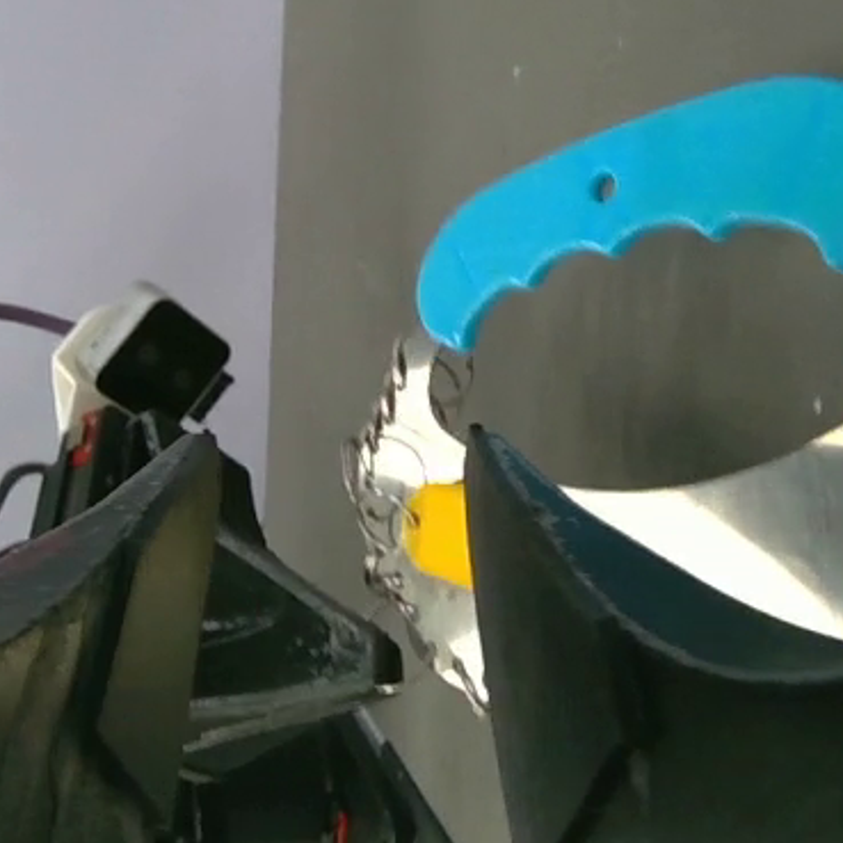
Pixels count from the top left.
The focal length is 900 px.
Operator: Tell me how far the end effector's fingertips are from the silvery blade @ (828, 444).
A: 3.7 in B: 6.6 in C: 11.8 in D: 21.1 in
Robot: A
